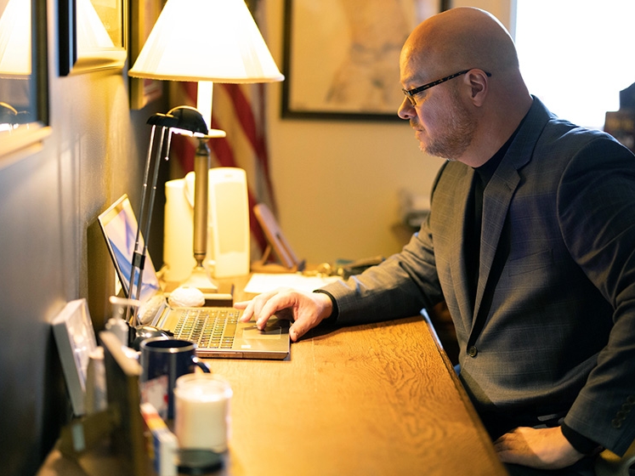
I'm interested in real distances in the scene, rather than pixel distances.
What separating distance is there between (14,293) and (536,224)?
96cm

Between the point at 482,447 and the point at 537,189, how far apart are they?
24.2 inches

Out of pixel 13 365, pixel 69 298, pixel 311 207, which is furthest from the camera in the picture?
pixel 311 207

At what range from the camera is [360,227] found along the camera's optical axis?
10.4 feet

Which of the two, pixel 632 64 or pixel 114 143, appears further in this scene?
pixel 632 64

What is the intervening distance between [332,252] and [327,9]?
1048mm

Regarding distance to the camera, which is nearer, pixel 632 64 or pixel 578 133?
pixel 578 133

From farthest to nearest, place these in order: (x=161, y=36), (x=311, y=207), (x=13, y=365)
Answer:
(x=311, y=207), (x=161, y=36), (x=13, y=365)

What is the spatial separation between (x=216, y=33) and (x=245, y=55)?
0.27ft

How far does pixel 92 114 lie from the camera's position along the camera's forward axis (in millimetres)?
1399

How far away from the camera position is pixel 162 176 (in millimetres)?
2503

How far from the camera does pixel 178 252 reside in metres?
1.96

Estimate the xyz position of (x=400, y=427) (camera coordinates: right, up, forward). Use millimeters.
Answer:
(121, -275, 1024)

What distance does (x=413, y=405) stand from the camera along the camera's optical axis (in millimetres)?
1111

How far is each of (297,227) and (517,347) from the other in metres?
1.85

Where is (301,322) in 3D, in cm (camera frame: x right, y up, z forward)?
(-3, -18, 147)

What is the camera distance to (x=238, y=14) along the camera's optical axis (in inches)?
66.4

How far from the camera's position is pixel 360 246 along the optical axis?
126 inches

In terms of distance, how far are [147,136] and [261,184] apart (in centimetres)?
92

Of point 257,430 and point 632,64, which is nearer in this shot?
point 257,430

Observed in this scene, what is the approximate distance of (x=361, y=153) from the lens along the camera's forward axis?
3.10 metres

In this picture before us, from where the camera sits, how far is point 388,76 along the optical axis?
3.00 m

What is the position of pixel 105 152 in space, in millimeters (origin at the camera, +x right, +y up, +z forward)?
(-457, 185, 1546)
